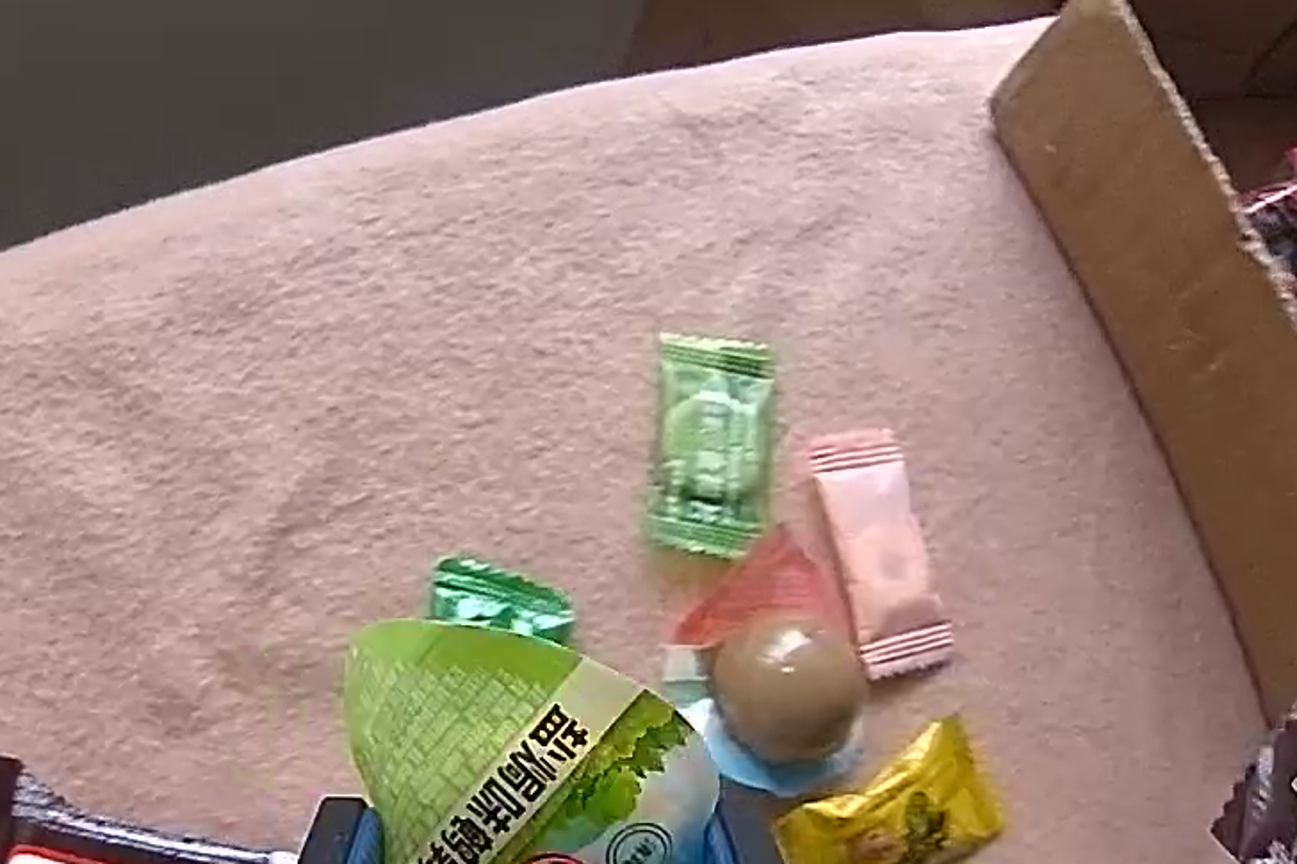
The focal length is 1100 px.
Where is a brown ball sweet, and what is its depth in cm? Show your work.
Location: (784, 677)
Edge pixels: (762, 616), (817, 758)
Size in the image = √((817 − 762)² + (758 − 616)²) = 152 px
True size ≈ 2.7 cm
Depth = focal length × true size / size in the image = 1100 × 2.7 / 152 = 19.5 cm
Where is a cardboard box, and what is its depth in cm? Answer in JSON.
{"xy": [1160, 98], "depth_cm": 19.3}
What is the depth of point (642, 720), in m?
0.112
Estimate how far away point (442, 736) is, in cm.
11.4
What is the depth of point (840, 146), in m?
0.244
